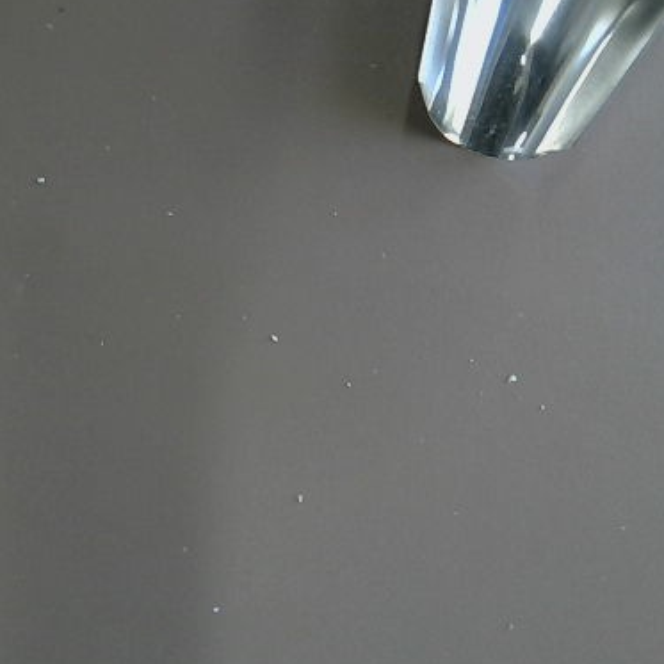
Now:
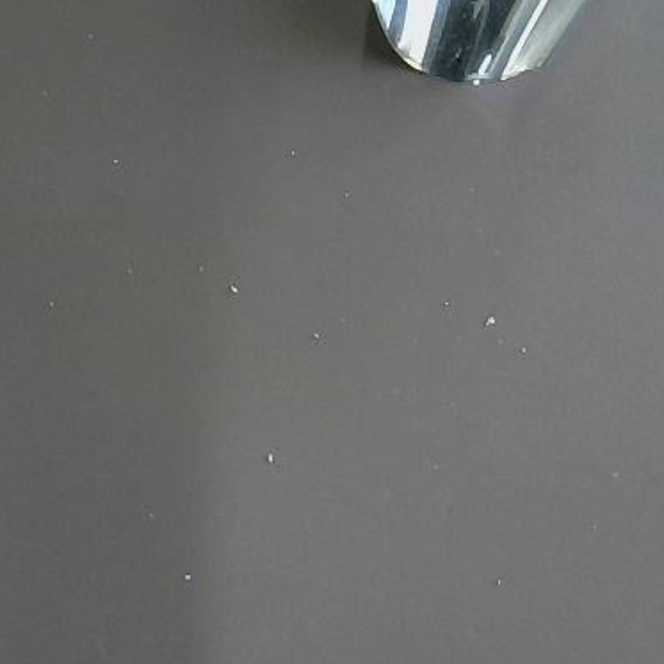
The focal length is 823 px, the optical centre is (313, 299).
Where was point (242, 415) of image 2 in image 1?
[276, 456]
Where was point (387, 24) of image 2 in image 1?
[431, 96]
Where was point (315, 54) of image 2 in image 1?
[361, 123]
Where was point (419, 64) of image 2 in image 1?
[457, 138]
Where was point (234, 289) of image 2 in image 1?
[274, 338]
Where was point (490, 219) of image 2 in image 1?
[516, 284]
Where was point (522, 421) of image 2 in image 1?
[538, 473]
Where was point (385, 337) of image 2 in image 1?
[413, 389]
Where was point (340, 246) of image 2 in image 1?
[376, 302]
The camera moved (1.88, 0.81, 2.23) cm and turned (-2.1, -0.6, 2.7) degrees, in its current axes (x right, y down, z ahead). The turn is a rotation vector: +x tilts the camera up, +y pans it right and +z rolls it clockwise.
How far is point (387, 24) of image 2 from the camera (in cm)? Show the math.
Match in image 1: (431, 96)
Lens distortion: small
Corrected for the turn = (431, 96) rotated by (2.1, 0.6, -2.7) degrees = (430, 58)
Shift in x = 430 - 387 = 43 px
Pixels from centre = 430 - 313 = 117 px
Depth = (focal length * move right - pixels from centre * move ahead) / shift = (823 * 1.88 - 117 * 2.23) / 43 = (1547.24 - 260.91) / 43 = 1286.33 / 43 = 29.9 cm
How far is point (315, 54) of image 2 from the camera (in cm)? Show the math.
Match in image 1: (361, 123)
Lens distortion: small
Corrected for the turn = (361, 123) rotated by (2.1, 0.6, -2.7) degrees = (361, 89)
Shift in x = 361 - 315 = 46 px
Pixels from centre = 361 - 313 = 48 px
Depth = (focal length * move right - pixels from centre * move ahead) / shift = (823 * 1.88 - 48 * 2.23) / 46 = (1547.24 - 107.04) / 46 = 1440.2 / 46 = 31.3 cm
